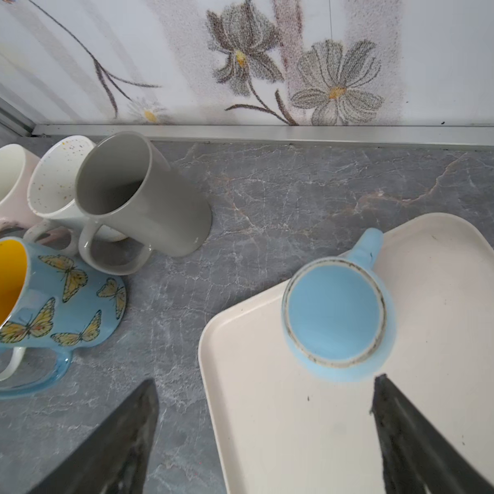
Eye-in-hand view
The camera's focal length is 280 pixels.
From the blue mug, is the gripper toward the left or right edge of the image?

Left.

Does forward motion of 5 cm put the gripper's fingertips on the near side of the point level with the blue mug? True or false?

True.

